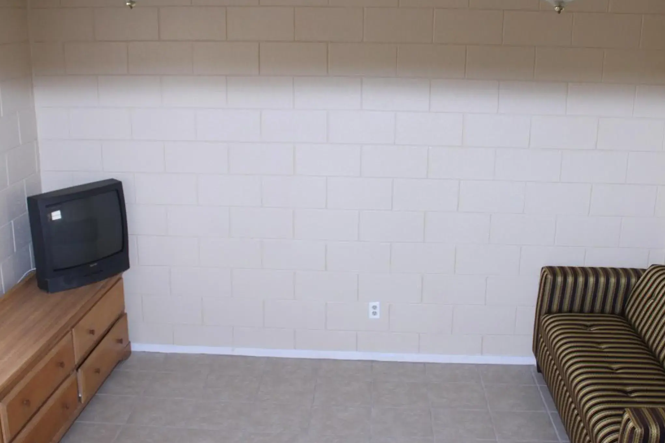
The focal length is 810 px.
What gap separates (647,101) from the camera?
14.9 ft

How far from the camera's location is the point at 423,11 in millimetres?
4470

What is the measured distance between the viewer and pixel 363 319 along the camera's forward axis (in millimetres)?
4956

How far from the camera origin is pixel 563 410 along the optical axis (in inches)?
159

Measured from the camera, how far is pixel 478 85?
179 inches

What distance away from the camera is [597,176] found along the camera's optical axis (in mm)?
4649

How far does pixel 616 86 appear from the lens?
453cm

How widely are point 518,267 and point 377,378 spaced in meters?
1.07

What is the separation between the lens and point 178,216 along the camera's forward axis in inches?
192

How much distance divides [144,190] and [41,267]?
0.80m

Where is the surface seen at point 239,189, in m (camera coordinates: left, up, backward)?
(0.55, 0.19, -4.79)

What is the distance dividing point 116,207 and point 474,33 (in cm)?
225

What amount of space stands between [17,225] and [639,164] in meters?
3.55

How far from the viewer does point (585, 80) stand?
14.9 ft

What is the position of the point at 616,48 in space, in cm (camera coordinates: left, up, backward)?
(-156, 95, -448)

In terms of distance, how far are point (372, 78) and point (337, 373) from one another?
1750 mm

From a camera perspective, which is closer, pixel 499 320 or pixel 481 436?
pixel 481 436

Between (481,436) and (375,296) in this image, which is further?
(375,296)

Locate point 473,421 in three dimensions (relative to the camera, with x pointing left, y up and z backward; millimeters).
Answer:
(-757, -1073, -4272)

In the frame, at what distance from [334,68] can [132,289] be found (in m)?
1.86
